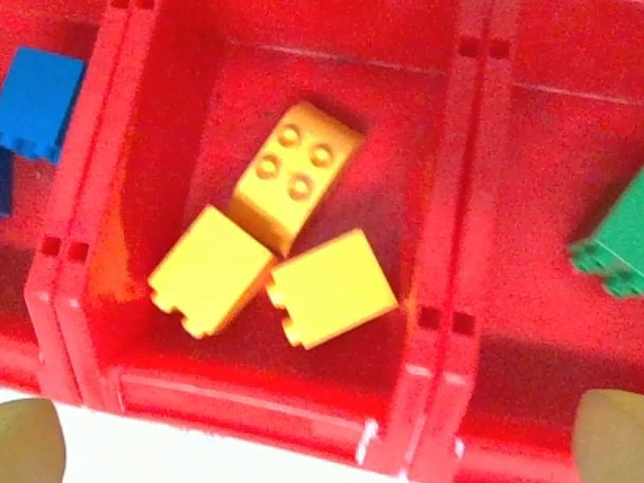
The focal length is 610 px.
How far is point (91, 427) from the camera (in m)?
0.26
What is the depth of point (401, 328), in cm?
25.1
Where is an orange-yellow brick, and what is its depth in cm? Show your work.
Location: (217, 267)
Opposite edges: (181, 312), (244, 232)
Apparent size = sqrt((244 - 181)^2 + (312 - 232)^2) = 102 px
True size ≈ 3.8 cm
Depth = focal length * true size / apparent size = 610 * 3.8 / 102 = 22.7 cm
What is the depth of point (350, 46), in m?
0.27
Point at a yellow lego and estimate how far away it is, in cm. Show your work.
Location: (331, 290)
Opposite edges: (288, 310), (380, 266)
Apparent size = sqrt((380 - 288)^2 + (310 - 266)^2) = 102 px
True size ≈ 3.8 cm
Depth = focal length * true size / apparent size = 610 * 3.8 / 102 = 22.7 cm
